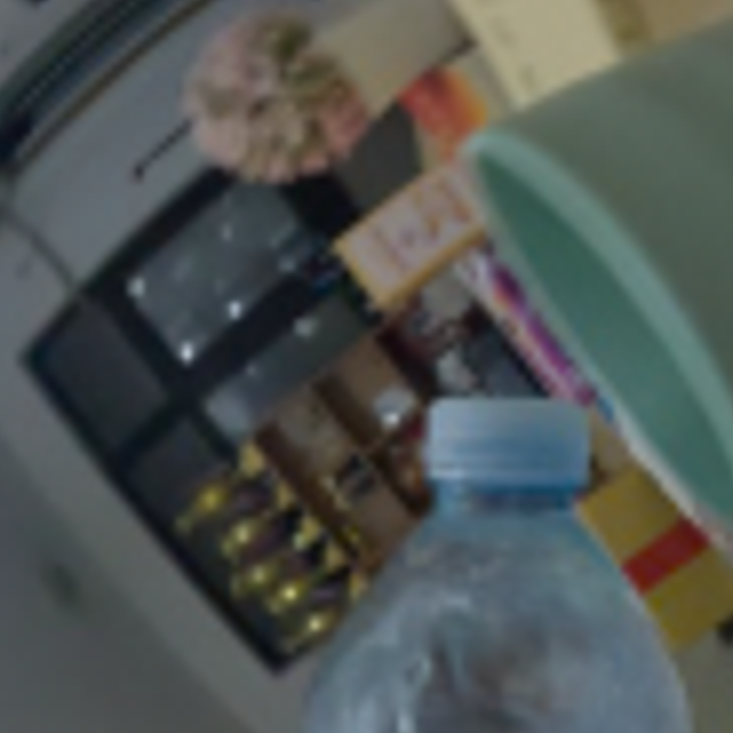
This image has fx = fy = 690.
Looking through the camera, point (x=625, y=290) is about 13.7 cm away.
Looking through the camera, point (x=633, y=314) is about 13.7 cm away.
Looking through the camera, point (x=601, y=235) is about 8.1 cm away.
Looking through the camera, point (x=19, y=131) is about 334.1 cm away.
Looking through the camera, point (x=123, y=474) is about 364.6 cm away.
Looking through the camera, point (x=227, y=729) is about 339.0 cm away.
